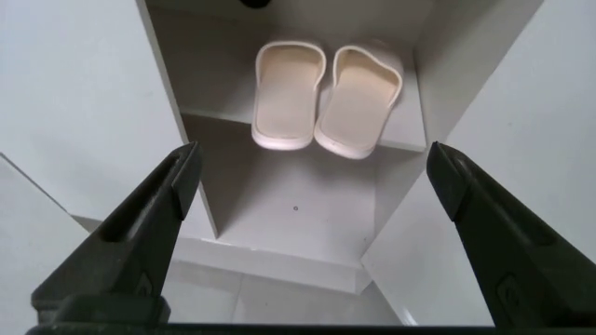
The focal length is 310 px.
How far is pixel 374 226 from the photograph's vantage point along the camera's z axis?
1.487 ft

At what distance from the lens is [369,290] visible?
53.4 cm

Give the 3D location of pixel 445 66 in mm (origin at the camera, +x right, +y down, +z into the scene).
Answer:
(144, -98, 295)

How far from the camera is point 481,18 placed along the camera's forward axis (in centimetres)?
23.7

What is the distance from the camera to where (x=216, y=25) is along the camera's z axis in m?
0.418

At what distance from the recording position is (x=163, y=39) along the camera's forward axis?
40.5cm

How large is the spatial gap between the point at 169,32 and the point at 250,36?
11.2 centimetres

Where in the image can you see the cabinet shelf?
(219, 98)

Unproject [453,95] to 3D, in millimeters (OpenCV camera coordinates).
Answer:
(138, -63, 267)

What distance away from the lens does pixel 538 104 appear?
0.187 meters

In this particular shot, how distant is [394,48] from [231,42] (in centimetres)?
22.3

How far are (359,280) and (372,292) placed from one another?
0.037 meters

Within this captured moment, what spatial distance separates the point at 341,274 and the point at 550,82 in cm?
43.6

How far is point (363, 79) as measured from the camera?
0.338m

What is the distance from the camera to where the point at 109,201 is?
0.420 meters
